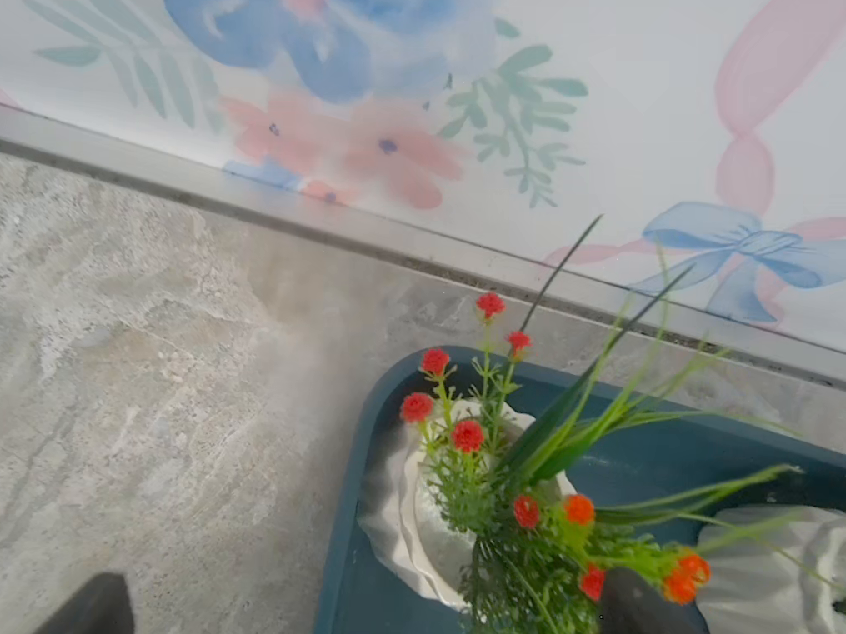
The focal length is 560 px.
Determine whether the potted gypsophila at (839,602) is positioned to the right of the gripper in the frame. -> yes
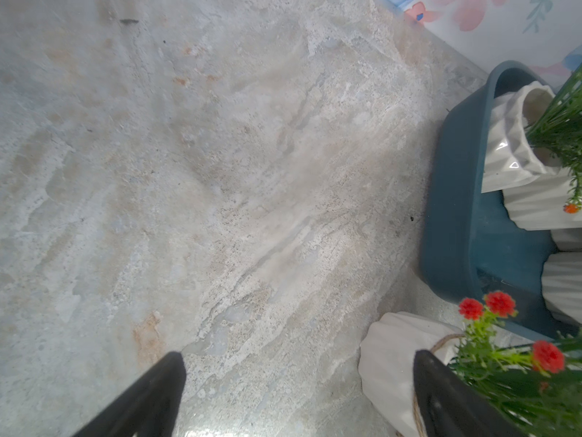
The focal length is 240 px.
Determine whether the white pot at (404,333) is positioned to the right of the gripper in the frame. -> yes
